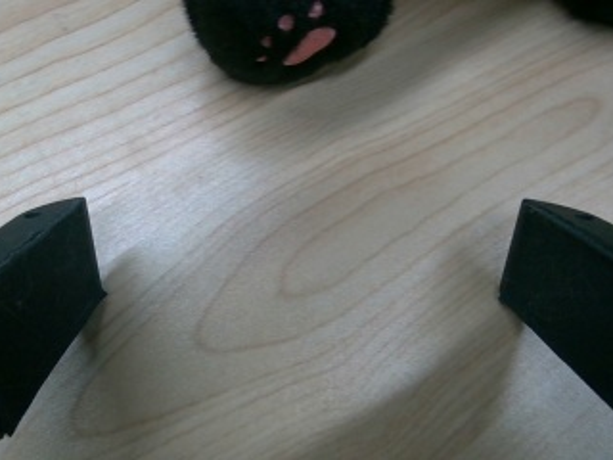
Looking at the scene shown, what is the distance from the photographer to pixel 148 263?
94 mm

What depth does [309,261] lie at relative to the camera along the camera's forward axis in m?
0.10

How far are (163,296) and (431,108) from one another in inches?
3.39

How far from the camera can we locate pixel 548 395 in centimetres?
9.1

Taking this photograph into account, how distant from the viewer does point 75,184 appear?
99 mm

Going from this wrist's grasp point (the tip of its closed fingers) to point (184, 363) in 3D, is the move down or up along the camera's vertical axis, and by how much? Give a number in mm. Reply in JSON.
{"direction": "down", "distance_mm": 22}

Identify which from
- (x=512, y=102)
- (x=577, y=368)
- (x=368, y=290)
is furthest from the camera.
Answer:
(x=512, y=102)

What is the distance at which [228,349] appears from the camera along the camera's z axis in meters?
0.09

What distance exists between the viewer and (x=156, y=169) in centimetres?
10.3

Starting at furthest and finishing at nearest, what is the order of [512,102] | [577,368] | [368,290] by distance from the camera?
[512,102] → [368,290] → [577,368]

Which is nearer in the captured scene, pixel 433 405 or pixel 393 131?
pixel 433 405

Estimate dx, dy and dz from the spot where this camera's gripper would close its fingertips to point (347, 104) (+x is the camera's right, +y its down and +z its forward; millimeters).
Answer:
(10, -41, 2)

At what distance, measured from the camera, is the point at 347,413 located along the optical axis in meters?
0.09

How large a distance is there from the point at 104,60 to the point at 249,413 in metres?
0.10

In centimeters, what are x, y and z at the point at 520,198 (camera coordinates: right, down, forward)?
(5.3, -0.8, 10.9)

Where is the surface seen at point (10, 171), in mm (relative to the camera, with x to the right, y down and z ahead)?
(-75, -15, 99)

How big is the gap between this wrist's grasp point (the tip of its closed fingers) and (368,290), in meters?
0.02

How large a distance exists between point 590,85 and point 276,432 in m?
0.13

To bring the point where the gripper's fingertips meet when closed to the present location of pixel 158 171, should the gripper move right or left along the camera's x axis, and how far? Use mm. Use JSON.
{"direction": "left", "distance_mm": 39}

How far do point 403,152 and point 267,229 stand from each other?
0.136ft

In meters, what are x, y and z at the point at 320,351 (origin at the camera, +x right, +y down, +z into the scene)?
(0.003, 0.026, 0.090)

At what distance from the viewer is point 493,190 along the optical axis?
10.9cm

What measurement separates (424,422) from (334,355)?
0.02 meters

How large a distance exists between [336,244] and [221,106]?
0.05 meters

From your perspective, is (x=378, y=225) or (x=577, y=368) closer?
(x=577, y=368)

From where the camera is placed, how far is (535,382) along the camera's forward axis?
0.301 feet

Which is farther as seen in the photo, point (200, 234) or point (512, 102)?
point (512, 102)
